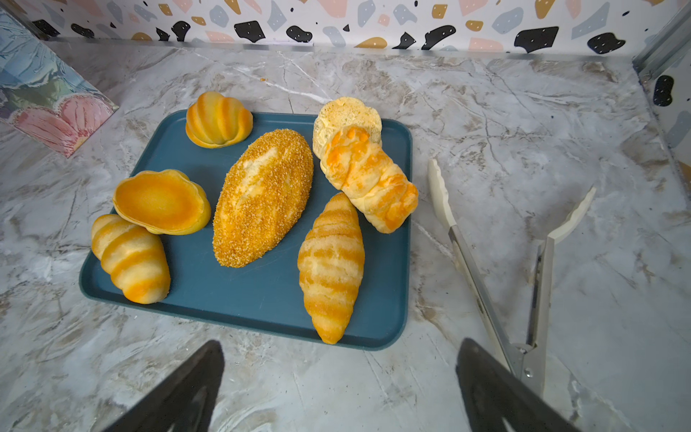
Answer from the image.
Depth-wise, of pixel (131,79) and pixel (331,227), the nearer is pixel (331,227).
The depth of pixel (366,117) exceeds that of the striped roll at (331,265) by 6 centimeters.
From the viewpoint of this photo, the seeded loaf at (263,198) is 25 centimeters away.
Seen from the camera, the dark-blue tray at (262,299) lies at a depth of 26 centimeters.
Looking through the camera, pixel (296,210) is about 27 centimeters away.
